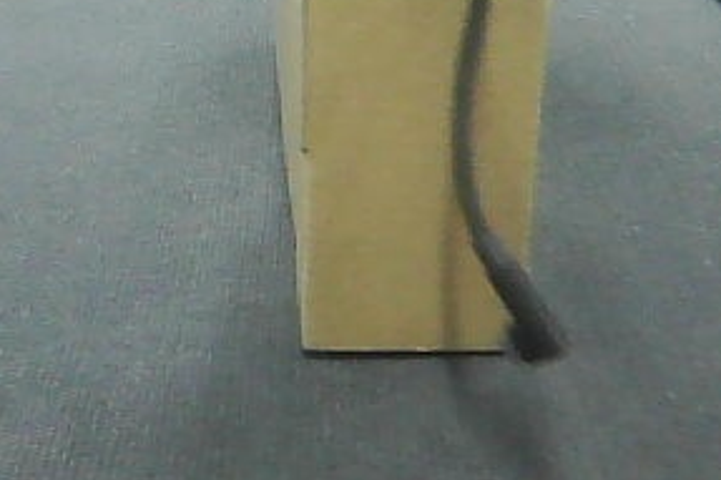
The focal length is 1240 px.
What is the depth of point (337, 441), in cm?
28.6
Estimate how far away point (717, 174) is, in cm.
40.7
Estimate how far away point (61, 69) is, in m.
0.514
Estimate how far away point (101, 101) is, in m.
0.479
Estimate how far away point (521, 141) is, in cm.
28.3
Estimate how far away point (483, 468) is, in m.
0.276
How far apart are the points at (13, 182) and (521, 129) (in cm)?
19.7
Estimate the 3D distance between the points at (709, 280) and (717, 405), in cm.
6.1
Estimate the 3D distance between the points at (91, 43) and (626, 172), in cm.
24.1
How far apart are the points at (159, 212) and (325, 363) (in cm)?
10.7
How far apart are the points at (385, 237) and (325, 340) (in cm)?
3.2
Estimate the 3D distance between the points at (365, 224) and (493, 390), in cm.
5.3
